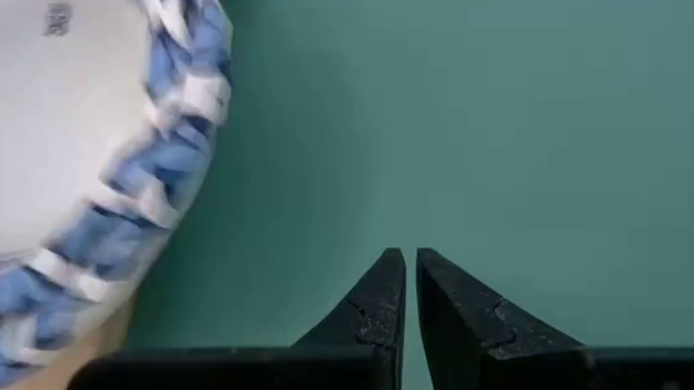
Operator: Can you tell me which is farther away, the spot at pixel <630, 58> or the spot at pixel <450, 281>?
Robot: the spot at pixel <630, 58>
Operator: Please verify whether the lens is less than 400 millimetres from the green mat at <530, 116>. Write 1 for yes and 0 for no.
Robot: 1
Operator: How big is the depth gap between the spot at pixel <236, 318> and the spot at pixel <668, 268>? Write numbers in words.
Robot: fifty-seven millimetres
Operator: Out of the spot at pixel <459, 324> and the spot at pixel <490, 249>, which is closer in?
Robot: the spot at pixel <459, 324>
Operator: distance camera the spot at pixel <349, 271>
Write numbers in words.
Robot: one hundred ninety-seven millimetres
